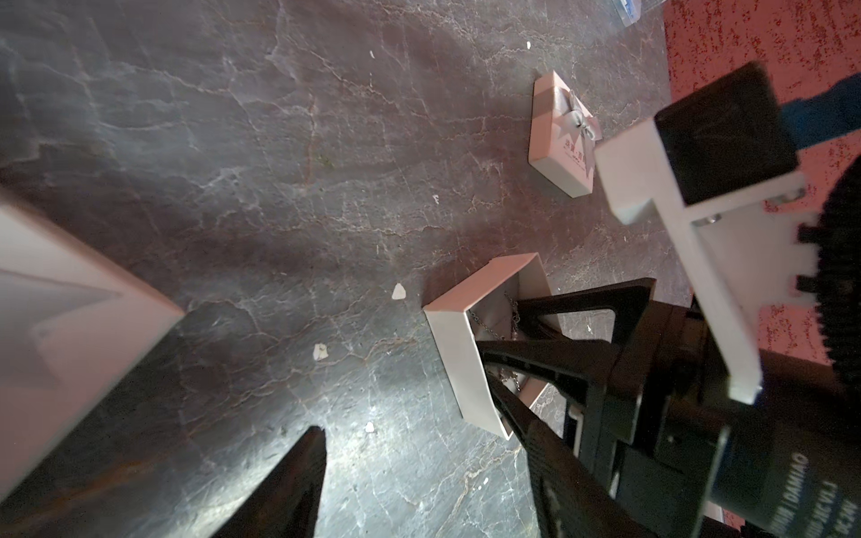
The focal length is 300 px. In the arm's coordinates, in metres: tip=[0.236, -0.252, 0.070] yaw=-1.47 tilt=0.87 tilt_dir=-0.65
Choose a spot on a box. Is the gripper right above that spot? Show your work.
Box: at (560, 144)
Going straight down, the gripper lands at: (347, 396)
Error right in the picture ~ 0.165 m
Error up in the picture ~ 0.160 m
Picture right, in the arm's axes = (cos(yaw), sin(yaw)) = (cos(-1.47), sin(-1.47)) = (0.101, -0.995)
Picture up, in the arm's axes = (-sin(yaw), cos(yaw)) = (0.995, 0.101)
Move = error right * picture right + error up * picture up = 0.165 * (0.101, -0.995) + 0.160 * (0.995, 0.101) = (0.176, -0.148) m
Target = tip + move = (0.236, -0.252) + (0.176, -0.148) = (0.412, -0.400) m
Length of the move = sqrt(0.176**2 + (-0.148)**2) = 0.230 m
Lined up (within 0.02 m)? 0.230 >= 0.02, so no
